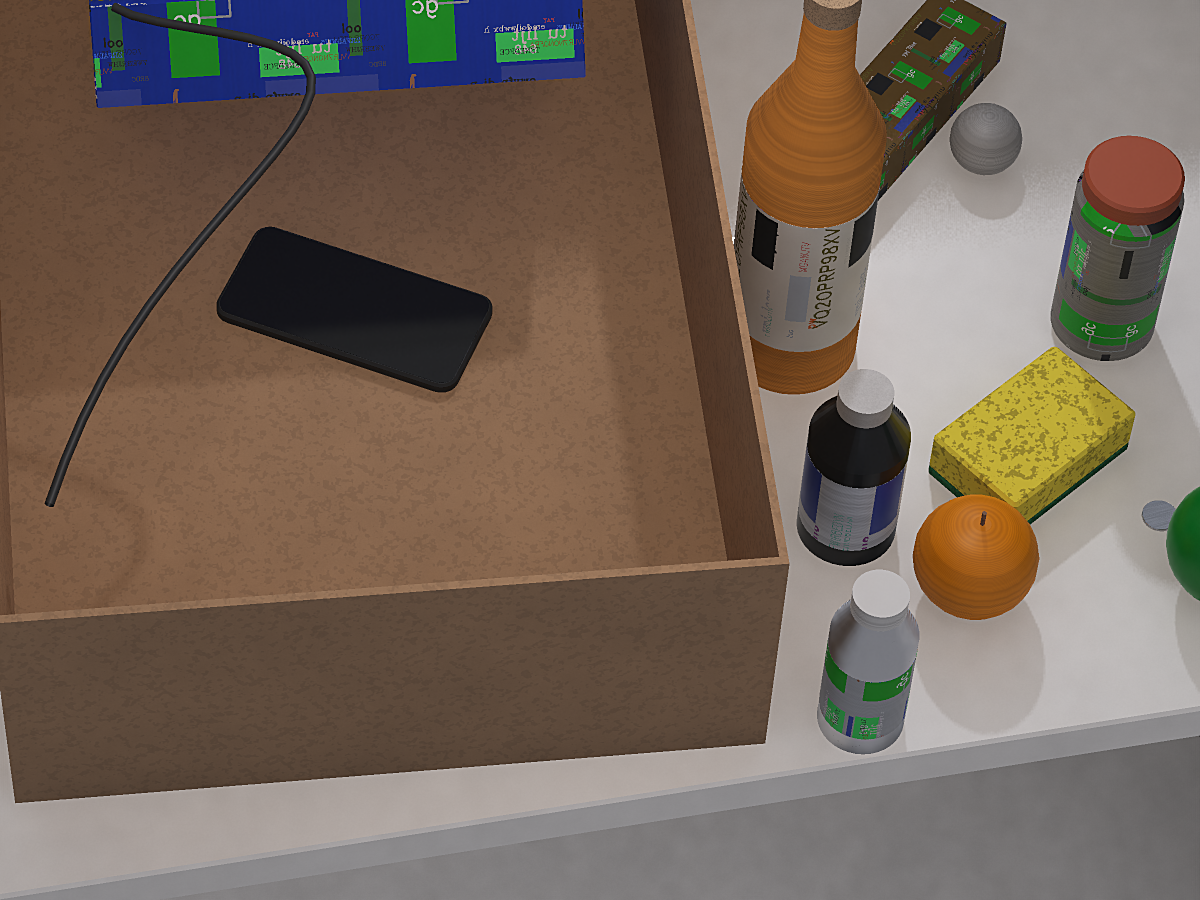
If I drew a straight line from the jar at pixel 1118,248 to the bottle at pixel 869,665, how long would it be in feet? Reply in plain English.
Somewhere around 1.0ft.
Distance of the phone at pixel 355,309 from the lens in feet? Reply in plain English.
I'd estimate 8.0ft.
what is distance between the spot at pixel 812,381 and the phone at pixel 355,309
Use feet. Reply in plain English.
Looks like 0.9ft.
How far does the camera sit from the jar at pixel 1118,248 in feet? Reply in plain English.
It's roughly 7.8ft from the lens.
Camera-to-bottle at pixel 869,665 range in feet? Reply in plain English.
Looks like 7.3ft.
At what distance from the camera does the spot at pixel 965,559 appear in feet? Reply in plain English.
The depth is 7.5ft.
